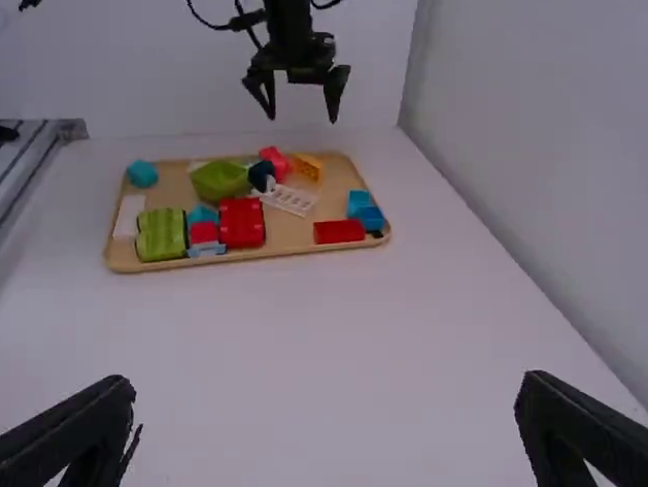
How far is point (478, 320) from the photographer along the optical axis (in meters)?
0.461

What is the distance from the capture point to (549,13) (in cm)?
48.7

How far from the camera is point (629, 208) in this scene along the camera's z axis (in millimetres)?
411

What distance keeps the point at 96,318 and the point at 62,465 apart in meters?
0.412

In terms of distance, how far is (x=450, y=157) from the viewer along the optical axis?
0.729 metres

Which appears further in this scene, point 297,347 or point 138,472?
point 297,347

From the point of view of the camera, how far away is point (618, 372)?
0.432m

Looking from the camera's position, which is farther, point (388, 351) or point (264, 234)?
point (264, 234)

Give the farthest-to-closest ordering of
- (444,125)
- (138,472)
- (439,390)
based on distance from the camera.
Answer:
(444,125) → (439,390) → (138,472)

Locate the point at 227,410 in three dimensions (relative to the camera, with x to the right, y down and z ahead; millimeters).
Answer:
(-87, 149, 360)

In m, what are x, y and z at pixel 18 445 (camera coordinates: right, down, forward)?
(-0.048, 0.031, 0.062)

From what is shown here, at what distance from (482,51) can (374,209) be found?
0.302 metres

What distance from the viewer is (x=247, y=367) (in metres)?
0.394

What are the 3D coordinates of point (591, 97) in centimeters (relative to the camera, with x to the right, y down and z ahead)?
(29.5, -16.1, 44.2)

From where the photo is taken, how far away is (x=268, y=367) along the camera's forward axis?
0.395 m

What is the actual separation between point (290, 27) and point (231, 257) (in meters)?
0.290

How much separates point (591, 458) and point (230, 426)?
330mm

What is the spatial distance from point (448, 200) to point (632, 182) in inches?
10.84

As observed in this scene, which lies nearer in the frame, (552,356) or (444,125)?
(552,356)

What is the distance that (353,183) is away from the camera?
0.675m

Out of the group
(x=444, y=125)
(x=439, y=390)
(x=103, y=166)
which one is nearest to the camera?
(x=439, y=390)

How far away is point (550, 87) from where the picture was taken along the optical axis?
49.5 centimetres

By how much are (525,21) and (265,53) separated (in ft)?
1.128
